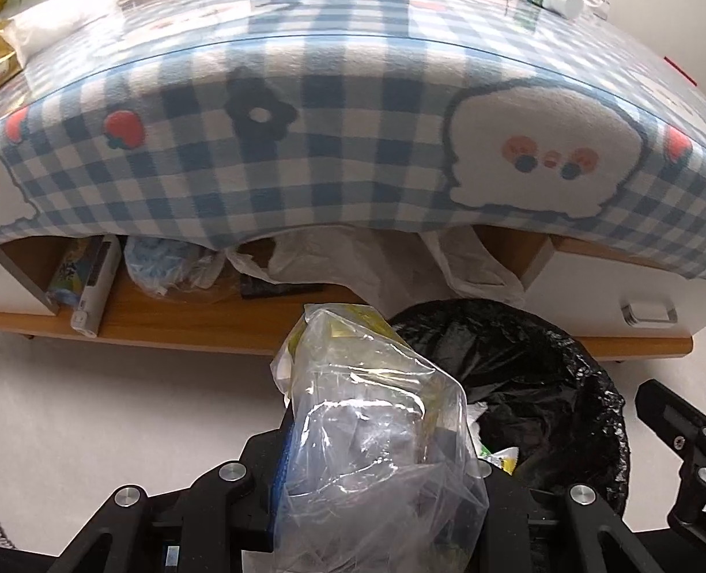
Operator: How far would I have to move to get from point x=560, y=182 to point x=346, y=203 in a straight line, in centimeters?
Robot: approximately 10.9 cm
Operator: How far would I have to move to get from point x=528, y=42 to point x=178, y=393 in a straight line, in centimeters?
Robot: approximately 57.9 cm
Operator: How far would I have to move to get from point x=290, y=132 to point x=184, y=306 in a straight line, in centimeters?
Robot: approximately 31.1 cm
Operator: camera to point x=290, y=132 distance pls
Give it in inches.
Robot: approximately 5.4 in
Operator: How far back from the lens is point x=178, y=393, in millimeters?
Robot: approximately 484 mm
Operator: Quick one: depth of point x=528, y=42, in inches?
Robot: approximately 5.3 in
